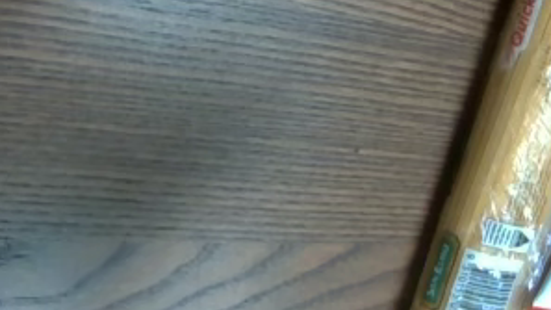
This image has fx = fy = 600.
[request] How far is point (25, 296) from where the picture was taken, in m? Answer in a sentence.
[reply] In camera coordinates, point (25, 296) has a depth of 0.218m.
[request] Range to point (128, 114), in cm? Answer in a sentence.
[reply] From the lens, point (128, 114) is about 20.9cm away.
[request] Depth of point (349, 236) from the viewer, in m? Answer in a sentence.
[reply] Relative to the camera, point (349, 236) sits at a depth of 0.253m.
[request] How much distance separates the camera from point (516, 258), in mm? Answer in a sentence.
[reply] Measured from the camera, point (516, 258) is 246mm away.
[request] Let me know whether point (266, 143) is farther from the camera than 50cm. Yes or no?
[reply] no
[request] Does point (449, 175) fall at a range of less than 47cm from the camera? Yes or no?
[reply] yes
